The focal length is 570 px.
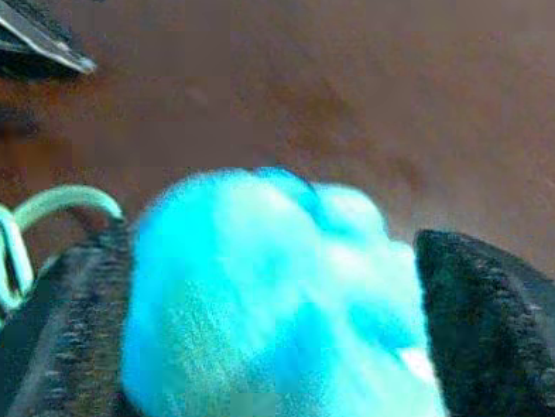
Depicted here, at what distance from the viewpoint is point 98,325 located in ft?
0.273

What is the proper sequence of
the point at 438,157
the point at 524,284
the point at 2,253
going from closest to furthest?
1. the point at 524,284
2. the point at 2,253
3. the point at 438,157

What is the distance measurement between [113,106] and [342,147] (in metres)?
0.081

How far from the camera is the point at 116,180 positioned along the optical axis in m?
0.176

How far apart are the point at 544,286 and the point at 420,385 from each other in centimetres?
3.7

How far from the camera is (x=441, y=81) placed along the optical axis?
233 mm

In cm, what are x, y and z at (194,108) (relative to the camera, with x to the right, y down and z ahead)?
(-2.9, -3.5, 19.8)

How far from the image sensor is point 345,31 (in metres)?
0.235

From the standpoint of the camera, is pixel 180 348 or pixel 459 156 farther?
pixel 459 156

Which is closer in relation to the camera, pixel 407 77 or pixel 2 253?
pixel 2 253

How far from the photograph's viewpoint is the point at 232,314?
10.8 cm

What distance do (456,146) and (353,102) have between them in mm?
41

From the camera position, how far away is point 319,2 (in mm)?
241

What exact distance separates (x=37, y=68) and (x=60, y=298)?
0.278ft

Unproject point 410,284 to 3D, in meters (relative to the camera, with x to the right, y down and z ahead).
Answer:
(0.028, 0.016, 0.124)

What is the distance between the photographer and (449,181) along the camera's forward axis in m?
0.208

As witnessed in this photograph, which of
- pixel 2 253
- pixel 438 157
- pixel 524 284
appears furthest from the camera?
pixel 438 157

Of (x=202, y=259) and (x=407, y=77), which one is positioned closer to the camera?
(x=202, y=259)

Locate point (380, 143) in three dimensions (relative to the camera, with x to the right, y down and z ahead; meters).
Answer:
(0.037, -0.024, 0.210)

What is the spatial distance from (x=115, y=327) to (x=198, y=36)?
148 mm

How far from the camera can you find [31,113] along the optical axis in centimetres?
17.9

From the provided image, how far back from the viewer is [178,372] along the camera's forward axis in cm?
11.1

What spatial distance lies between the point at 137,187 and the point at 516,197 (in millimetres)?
133
